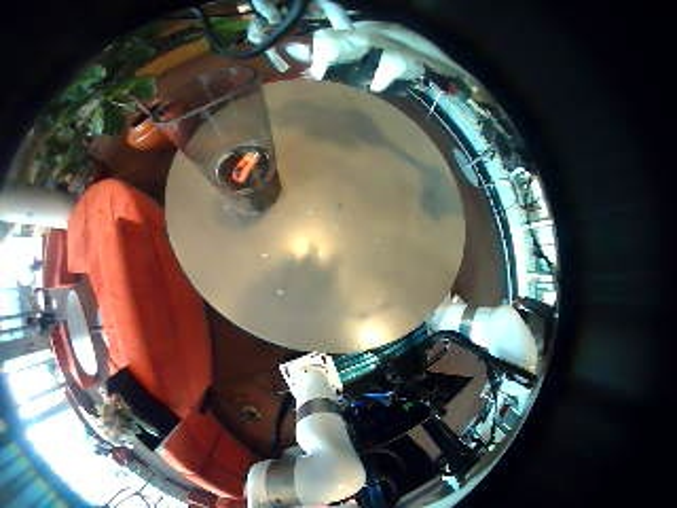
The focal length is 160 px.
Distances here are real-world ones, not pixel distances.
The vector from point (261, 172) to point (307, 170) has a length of 15.5 centimetres.
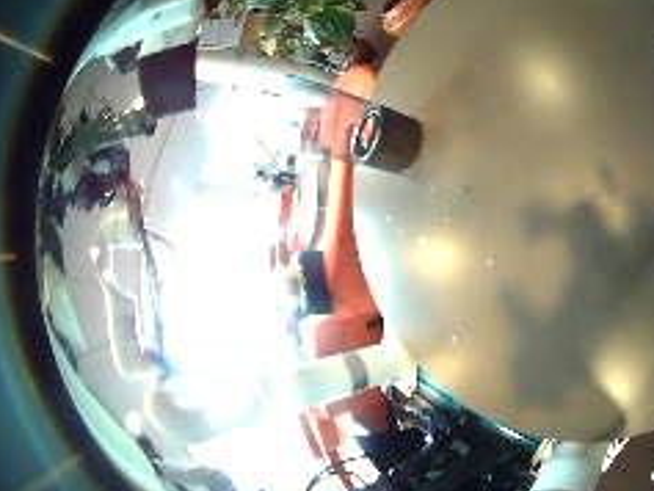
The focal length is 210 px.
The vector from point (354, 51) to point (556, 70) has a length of 297.6 centimetres.
